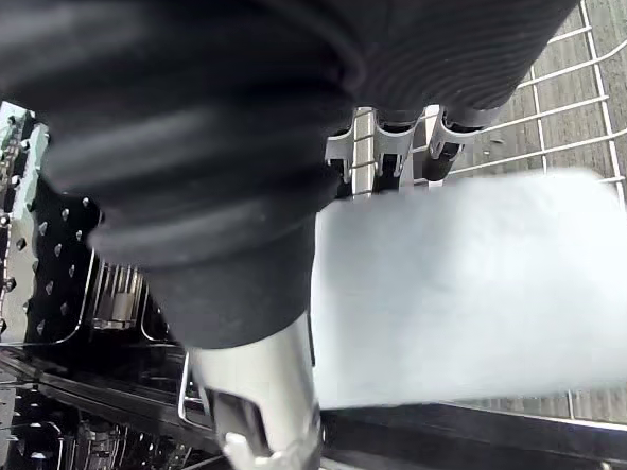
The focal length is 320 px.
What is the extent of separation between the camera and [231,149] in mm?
47

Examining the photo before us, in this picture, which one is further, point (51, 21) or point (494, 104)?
point (494, 104)

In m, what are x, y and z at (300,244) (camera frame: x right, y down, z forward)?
(-0.002, 0.002, 0.062)

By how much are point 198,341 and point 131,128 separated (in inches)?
1.57

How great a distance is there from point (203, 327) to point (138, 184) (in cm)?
2.9

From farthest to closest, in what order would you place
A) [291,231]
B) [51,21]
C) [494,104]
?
[494,104], [291,231], [51,21]

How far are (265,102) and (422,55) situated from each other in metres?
0.04

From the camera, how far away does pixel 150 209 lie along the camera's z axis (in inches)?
1.98

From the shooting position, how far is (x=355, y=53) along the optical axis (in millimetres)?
59

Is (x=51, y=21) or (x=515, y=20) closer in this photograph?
(x=51, y=21)

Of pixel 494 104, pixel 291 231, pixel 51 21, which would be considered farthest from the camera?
pixel 494 104

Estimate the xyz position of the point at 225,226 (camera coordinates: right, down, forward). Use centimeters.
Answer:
(-1.4, -0.1, 5.2)

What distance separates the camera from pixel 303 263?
0.07 metres

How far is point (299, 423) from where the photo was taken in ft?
0.24

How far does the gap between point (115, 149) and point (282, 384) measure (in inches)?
2.13

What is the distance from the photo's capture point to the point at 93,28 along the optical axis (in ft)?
0.12

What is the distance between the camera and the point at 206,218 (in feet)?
0.17

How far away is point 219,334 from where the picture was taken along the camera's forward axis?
6.2 cm

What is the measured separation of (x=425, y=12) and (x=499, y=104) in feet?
0.18

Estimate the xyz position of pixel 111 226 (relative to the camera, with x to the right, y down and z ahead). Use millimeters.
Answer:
(-32, -1, 52)

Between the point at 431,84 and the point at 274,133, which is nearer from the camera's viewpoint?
the point at 274,133

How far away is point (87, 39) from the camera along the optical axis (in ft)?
0.12
